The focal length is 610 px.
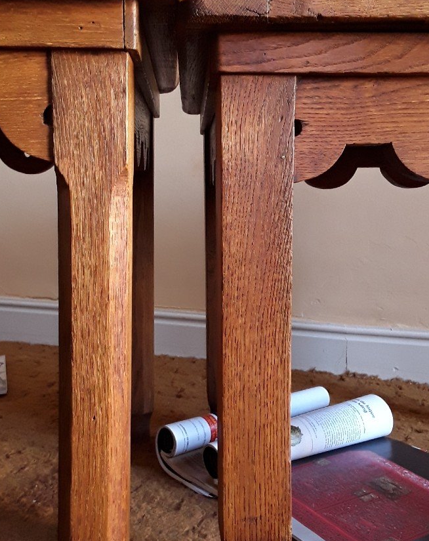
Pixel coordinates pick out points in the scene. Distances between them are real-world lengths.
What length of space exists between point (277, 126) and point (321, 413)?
0.64m

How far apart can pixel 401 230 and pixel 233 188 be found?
3.37ft

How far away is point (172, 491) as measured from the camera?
957 mm

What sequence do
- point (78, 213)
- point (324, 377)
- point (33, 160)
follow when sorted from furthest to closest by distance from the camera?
1. point (324, 377)
2. point (33, 160)
3. point (78, 213)

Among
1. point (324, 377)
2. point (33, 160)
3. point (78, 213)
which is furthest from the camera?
point (324, 377)

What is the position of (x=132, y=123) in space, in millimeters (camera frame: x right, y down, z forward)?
(-88, -159, 653)

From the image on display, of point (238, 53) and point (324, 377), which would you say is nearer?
point (238, 53)

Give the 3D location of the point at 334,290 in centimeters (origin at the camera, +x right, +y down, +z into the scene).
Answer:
(31, 5, 162)

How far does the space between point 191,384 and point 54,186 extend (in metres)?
0.70

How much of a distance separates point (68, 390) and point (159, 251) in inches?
43.6

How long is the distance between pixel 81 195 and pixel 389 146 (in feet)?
1.11

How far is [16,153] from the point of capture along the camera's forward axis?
3.54ft

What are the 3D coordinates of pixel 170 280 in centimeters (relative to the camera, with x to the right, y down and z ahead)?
(-13, 3, 173)

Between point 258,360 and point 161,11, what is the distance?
380mm

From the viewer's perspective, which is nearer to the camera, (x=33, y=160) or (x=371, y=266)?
(x=33, y=160)

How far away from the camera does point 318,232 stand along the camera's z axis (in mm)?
1597

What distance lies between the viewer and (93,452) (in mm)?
617

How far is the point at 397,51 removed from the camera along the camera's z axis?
2.13 ft

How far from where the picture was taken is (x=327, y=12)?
61cm

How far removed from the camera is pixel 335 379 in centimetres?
156

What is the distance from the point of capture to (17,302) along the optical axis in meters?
1.84

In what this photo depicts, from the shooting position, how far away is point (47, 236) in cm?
182

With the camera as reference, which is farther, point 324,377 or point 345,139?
point 324,377
